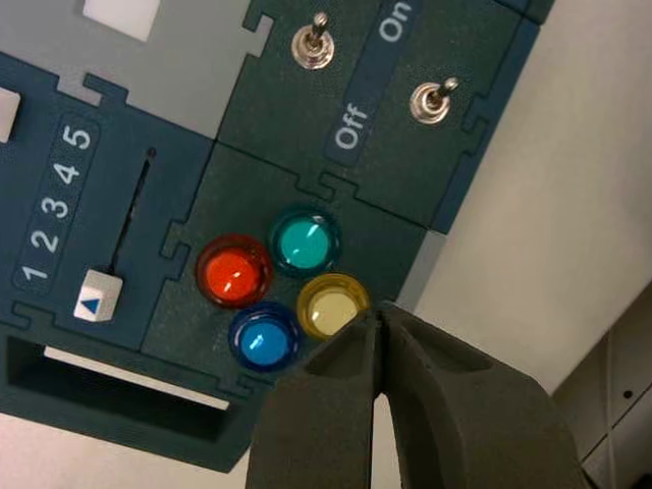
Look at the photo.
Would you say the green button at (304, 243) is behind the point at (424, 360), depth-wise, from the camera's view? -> yes
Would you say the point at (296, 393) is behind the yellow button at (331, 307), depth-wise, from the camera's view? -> no
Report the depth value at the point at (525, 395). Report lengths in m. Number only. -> 0.075
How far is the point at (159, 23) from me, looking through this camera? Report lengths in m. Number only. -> 0.174
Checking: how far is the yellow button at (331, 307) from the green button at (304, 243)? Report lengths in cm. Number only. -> 3.1
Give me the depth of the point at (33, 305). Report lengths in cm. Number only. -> 19.1
